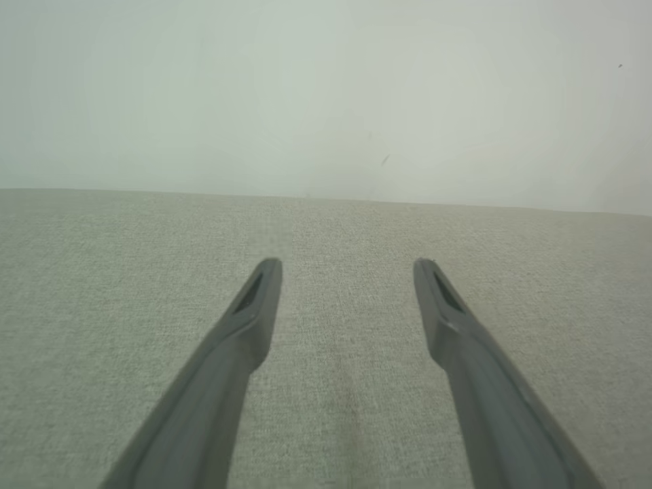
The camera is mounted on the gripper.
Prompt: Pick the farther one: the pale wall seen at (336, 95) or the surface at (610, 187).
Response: For the pale wall seen at (336, 95) versus the surface at (610, 187), the deeper object is the surface at (610, 187).

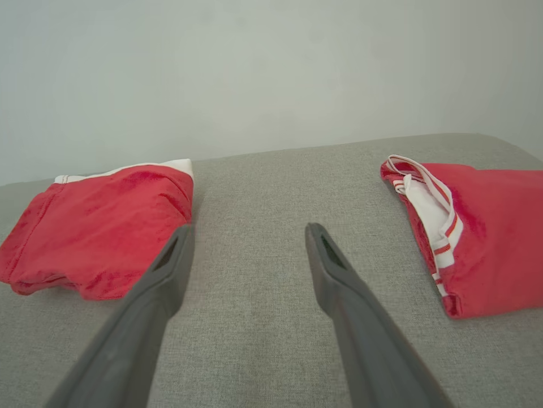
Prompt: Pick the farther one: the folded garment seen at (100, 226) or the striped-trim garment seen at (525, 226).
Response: For the folded garment seen at (100, 226) versus the striped-trim garment seen at (525, 226), the deeper object is the folded garment.

